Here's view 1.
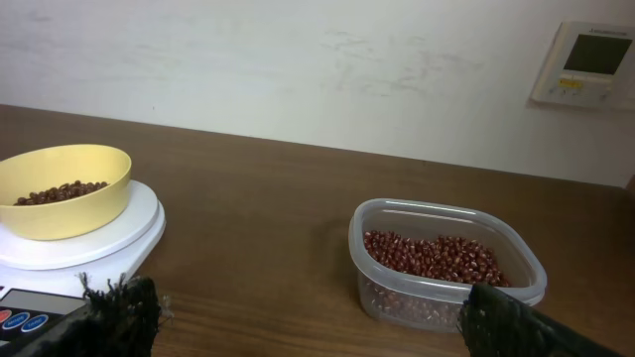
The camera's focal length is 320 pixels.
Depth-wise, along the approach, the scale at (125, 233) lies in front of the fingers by 7.2 inches.
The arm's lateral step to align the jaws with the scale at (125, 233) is 7.2 inches left.
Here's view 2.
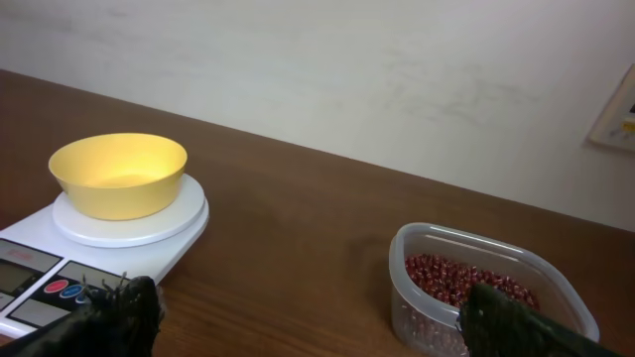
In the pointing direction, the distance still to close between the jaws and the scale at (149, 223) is 7.5 inches.
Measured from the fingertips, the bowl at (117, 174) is 14.0 inches away.
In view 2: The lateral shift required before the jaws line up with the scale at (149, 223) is 6.4 inches left.
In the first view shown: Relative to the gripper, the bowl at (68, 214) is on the left.
